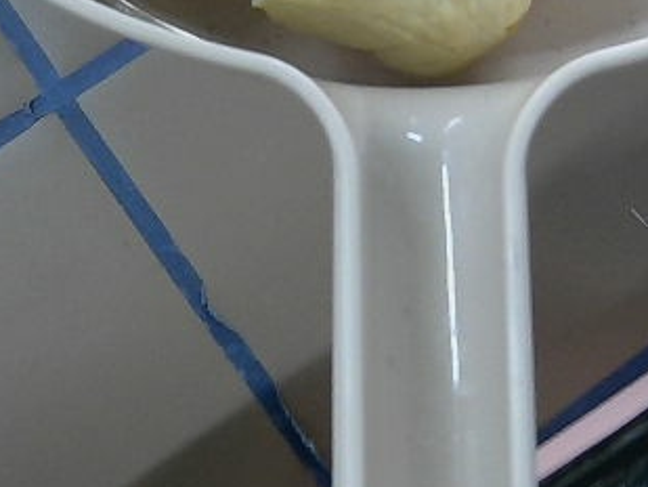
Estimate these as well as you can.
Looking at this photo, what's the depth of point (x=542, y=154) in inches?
Approx. 16.4 inches

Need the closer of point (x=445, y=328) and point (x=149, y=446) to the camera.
Point (x=445, y=328)

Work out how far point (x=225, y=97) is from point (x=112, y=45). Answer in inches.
Approx. 2.1 inches

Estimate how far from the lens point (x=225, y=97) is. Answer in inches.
Approx. 16.6 inches

